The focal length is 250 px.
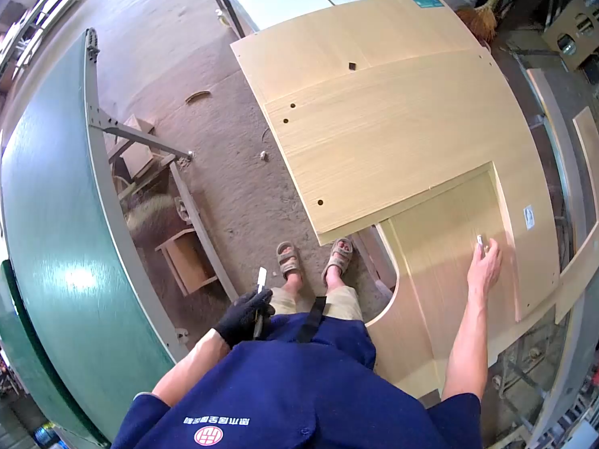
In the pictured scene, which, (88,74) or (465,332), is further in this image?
(88,74)

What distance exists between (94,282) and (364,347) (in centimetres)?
80.3

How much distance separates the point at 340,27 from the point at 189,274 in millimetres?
1283

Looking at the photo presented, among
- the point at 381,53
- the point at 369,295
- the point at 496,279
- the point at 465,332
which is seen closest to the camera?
the point at 465,332

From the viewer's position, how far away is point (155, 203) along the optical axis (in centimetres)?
141.7

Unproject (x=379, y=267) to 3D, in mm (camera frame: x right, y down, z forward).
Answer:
(394, 212, 1158)

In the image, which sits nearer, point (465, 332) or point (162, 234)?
point (465, 332)

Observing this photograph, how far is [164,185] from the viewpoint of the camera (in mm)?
1401

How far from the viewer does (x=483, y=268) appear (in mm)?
447

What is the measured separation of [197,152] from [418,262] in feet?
4.38

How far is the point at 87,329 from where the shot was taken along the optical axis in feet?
1.85

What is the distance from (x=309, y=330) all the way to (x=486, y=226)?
51.4 cm

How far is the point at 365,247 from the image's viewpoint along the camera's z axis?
1166mm

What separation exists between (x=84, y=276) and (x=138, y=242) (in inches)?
35.91

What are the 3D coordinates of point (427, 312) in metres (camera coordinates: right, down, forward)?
(0.322, 0.221, 0.535)

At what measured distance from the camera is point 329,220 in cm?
50.8

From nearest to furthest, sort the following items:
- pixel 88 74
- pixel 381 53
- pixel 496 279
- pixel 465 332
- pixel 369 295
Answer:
pixel 465 332, pixel 496 279, pixel 381 53, pixel 88 74, pixel 369 295

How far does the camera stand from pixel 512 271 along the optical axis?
49.9 centimetres

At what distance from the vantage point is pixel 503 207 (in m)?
0.48

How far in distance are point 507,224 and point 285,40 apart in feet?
2.51

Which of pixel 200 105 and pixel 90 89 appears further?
pixel 200 105

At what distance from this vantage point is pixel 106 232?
1.809 feet

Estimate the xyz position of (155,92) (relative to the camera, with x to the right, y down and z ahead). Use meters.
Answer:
(-1.035, -0.950, 1.381)
